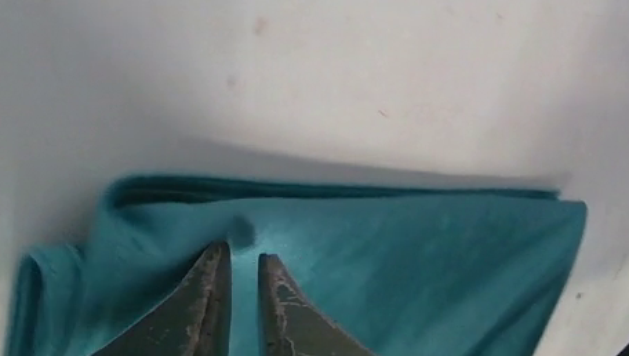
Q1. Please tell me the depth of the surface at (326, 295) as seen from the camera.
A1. About 195 mm.

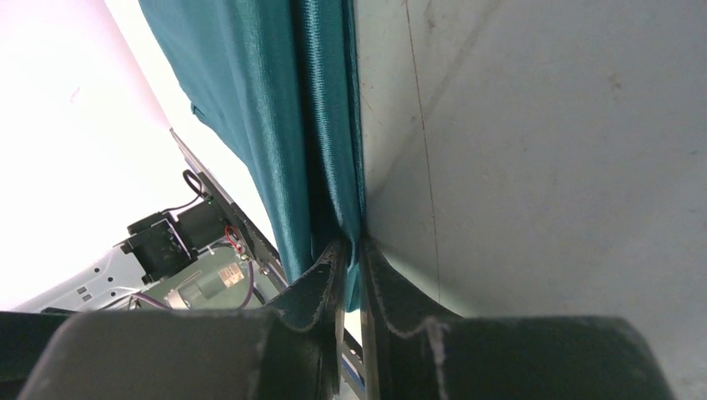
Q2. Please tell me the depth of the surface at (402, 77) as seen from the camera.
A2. About 83 mm.

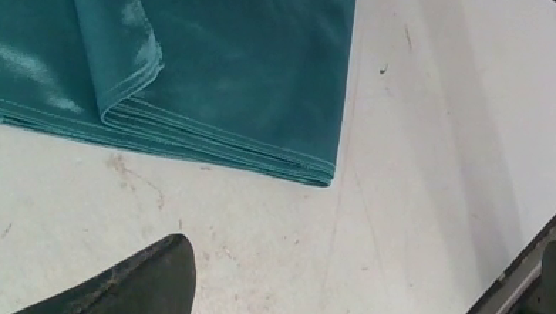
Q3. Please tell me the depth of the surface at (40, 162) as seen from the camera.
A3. About 322 mm.

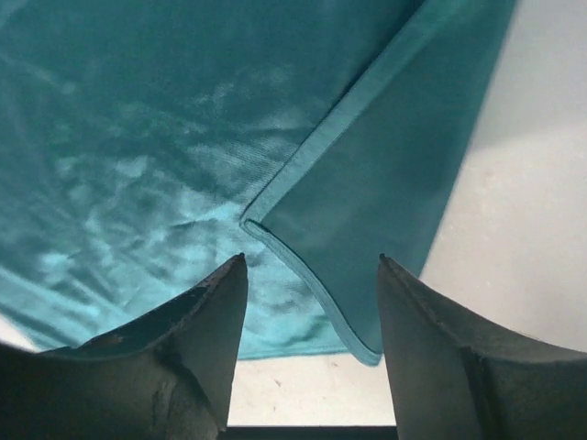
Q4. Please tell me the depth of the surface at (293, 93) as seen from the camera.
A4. About 163 mm.

